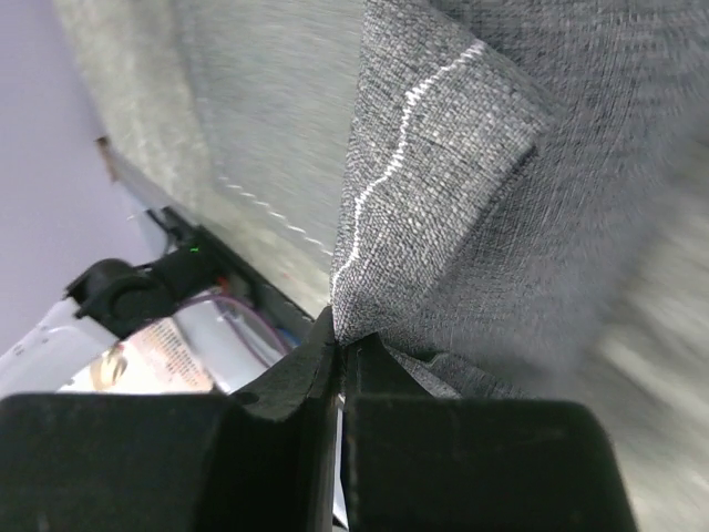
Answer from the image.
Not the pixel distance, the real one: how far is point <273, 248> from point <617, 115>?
323 millimetres
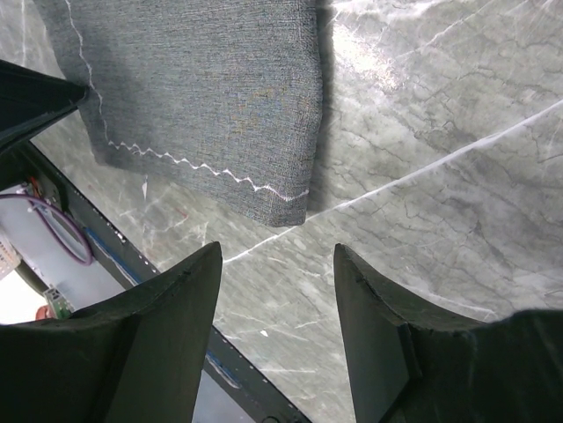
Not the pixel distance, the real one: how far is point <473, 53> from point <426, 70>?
18 millimetres
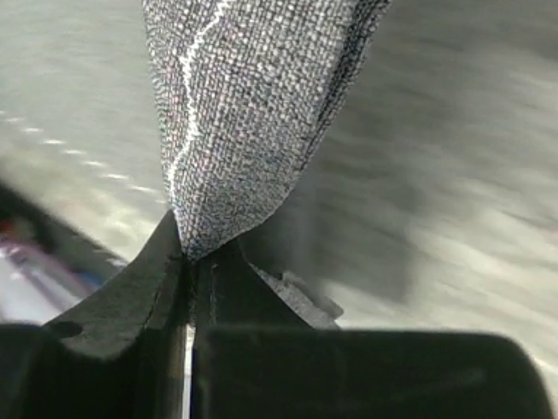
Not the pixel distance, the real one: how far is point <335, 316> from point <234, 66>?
235 millimetres
